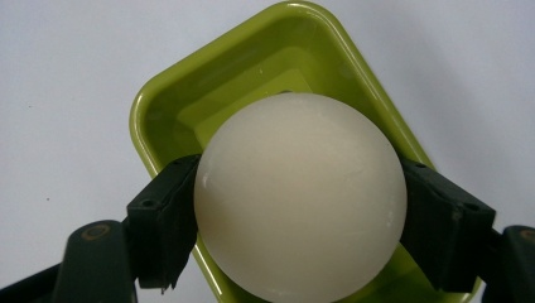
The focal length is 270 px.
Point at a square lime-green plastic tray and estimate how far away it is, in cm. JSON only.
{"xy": [288, 51], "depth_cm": 11.9}
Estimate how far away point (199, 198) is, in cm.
7.5
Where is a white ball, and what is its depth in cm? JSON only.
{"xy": [302, 193], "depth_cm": 7.0}
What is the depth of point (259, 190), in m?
0.071
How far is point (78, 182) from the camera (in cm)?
14.3
